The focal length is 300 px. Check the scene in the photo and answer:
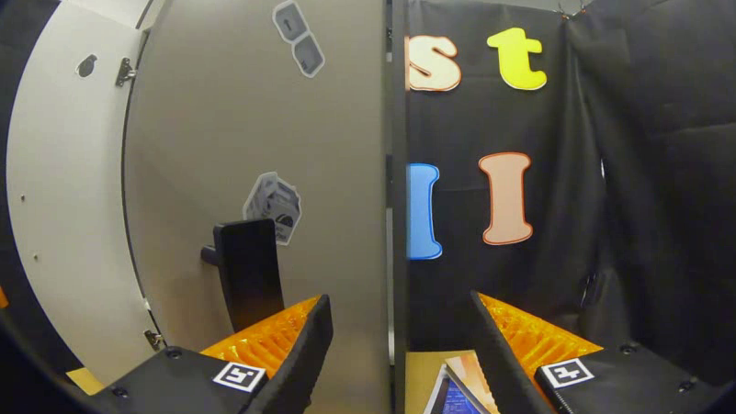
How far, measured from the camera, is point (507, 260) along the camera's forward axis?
2.653ft

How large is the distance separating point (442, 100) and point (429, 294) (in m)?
0.672

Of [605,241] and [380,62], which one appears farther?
[605,241]

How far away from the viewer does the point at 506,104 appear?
2.567ft

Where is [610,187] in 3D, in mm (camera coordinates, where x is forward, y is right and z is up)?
(674, 741, 43)

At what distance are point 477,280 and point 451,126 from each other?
53.7 centimetres

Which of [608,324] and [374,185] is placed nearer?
[374,185]

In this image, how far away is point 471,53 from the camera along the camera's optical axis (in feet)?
2.584

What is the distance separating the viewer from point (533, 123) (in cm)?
77.4

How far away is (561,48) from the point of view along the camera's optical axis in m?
0.737

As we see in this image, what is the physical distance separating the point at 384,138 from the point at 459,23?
853 mm

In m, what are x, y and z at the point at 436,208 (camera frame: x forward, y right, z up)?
(0.828, 0.197, -0.008)

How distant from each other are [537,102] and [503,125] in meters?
0.166

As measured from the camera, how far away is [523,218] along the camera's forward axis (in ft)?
2.600

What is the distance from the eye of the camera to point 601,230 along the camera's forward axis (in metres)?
0.719

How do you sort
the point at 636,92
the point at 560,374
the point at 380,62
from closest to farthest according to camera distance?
the point at 560,374 < the point at 380,62 < the point at 636,92

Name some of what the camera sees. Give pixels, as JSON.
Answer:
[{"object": "black handle", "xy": [248, 274]}]

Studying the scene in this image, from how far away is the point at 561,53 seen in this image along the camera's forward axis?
739 mm
